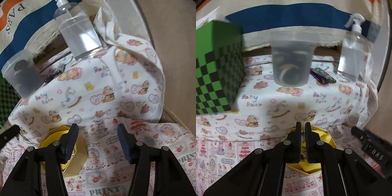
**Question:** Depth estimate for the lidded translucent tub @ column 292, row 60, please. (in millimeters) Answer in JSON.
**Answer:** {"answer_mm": 151}

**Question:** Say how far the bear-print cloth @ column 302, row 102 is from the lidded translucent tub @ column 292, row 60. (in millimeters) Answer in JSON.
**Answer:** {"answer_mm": 81}

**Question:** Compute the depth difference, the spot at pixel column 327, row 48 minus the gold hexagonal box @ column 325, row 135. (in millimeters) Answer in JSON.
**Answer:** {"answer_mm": 96}

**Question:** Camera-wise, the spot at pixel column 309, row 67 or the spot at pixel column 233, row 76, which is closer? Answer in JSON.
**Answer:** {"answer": "spot at pixel column 233, row 76"}

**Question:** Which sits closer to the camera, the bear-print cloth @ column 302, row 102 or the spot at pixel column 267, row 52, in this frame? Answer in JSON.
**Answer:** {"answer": "bear-print cloth @ column 302, row 102"}

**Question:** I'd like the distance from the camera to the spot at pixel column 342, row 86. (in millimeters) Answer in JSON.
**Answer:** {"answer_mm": 194}

